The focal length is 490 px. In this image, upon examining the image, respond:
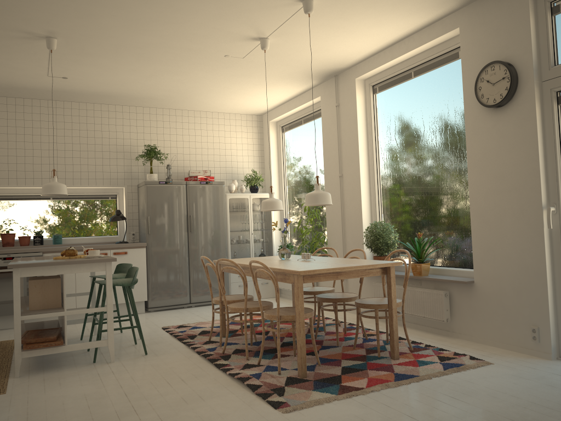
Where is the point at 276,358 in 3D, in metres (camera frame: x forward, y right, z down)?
(3.90, -0.03, 1.21)

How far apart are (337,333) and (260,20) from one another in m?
2.83

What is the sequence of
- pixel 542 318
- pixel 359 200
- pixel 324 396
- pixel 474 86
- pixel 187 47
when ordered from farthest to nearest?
1. pixel 359 200
2. pixel 187 47
3. pixel 474 86
4. pixel 542 318
5. pixel 324 396

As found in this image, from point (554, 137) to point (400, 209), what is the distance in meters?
1.90

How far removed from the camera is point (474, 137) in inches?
164

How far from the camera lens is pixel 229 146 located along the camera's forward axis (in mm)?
7657

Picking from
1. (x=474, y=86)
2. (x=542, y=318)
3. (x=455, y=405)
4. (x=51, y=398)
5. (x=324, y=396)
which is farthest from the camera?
(x=474, y=86)

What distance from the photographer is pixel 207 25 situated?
4.37m

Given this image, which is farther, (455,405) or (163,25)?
(163,25)

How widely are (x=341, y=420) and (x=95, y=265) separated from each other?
94.5 inches

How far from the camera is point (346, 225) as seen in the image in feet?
19.3

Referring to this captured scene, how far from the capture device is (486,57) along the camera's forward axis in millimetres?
4028

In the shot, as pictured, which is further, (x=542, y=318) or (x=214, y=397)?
(x=542, y=318)

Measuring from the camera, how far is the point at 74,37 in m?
4.50

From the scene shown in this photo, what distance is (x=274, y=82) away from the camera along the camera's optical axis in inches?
243

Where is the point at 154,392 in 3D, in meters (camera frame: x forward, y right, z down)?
(3.22, -0.83, 1.23)

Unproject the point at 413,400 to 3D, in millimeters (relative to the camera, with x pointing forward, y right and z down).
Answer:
(2875, 790, 1148)

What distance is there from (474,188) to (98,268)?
3.24 m

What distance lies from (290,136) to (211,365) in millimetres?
4397

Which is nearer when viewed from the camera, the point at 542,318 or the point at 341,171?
the point at 542,318

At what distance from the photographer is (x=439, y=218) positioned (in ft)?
15.6

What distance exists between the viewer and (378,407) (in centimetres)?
280

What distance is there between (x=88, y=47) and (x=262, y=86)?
2.27 metres
